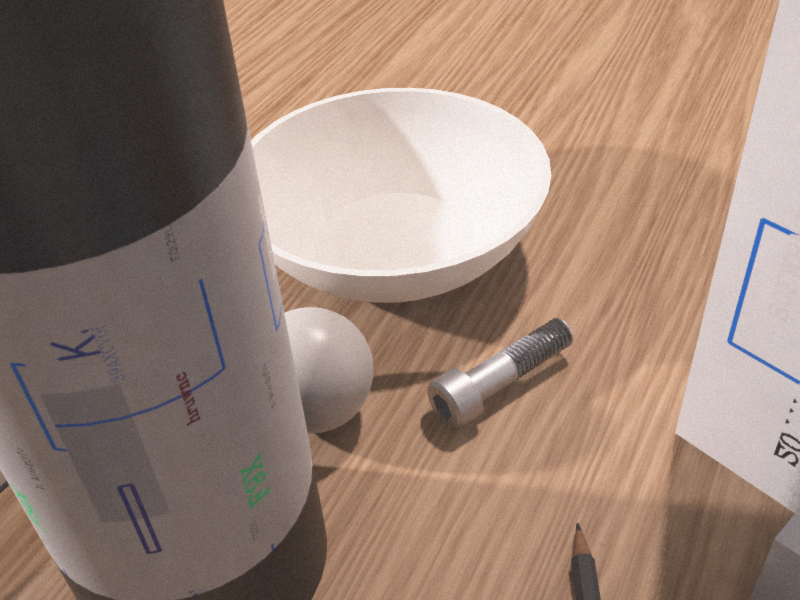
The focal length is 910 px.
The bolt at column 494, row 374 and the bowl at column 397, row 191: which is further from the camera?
bowl
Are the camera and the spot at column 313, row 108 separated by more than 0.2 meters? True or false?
True.
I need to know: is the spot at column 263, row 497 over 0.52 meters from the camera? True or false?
False.
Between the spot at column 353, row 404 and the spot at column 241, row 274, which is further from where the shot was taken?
spot at column 353, row 404
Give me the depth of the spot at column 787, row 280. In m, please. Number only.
0.241
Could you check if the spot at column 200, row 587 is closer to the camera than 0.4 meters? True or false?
True.
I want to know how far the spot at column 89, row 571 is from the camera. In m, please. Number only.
0.223
